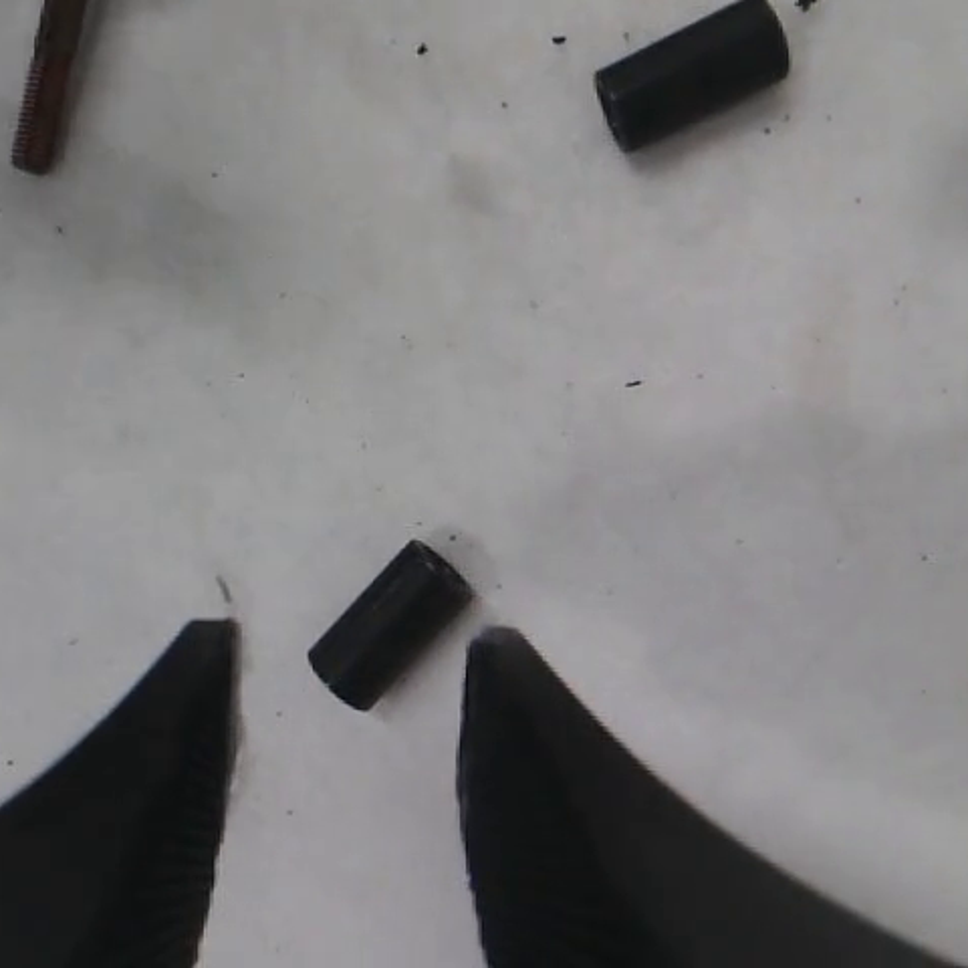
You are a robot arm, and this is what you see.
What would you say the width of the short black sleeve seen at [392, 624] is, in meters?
About 0.017 meters
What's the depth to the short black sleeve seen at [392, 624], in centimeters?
About 20.1 centimeters
